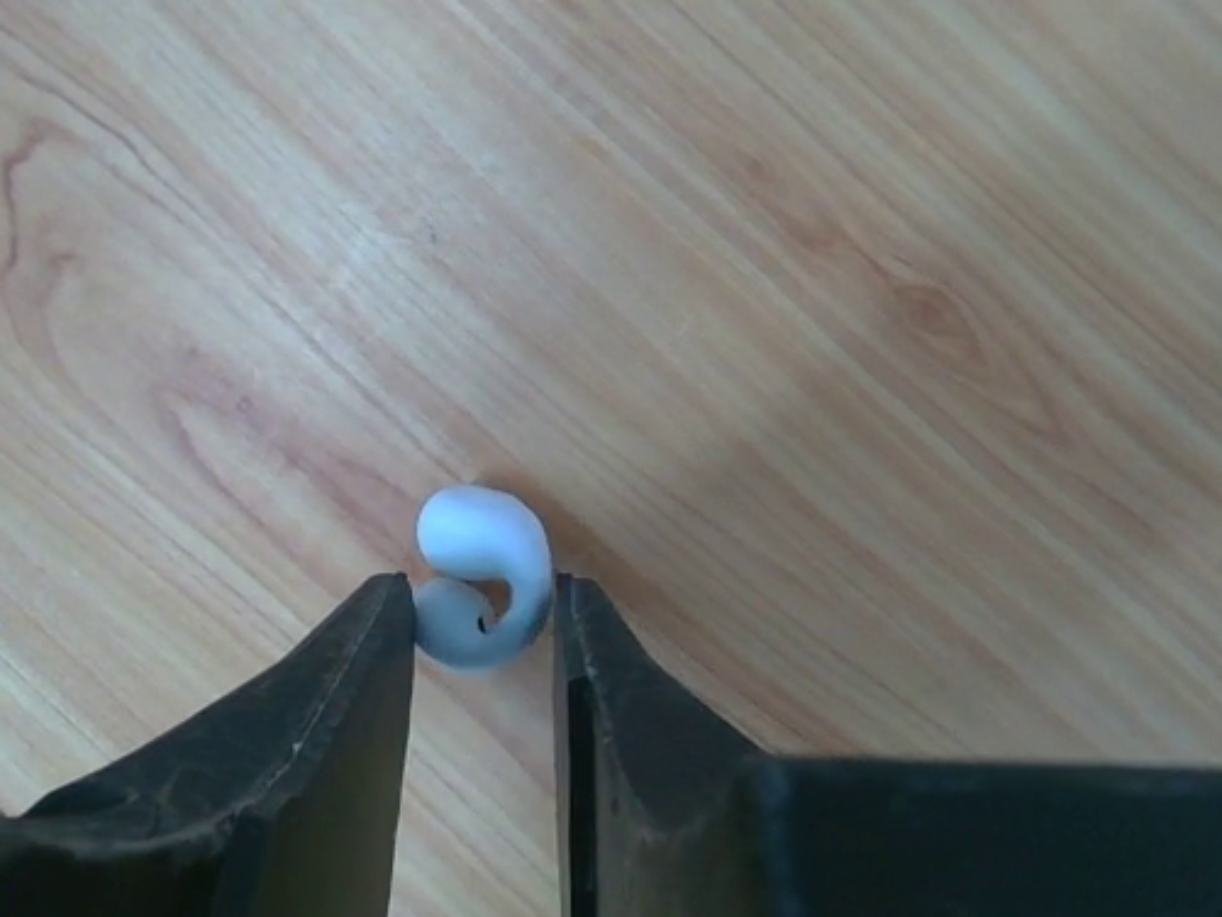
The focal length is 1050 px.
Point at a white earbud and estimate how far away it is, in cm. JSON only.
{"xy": [476, 528], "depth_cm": 15.0}
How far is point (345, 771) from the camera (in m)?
0.10
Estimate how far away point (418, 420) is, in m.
0.15
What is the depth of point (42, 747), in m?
0.18
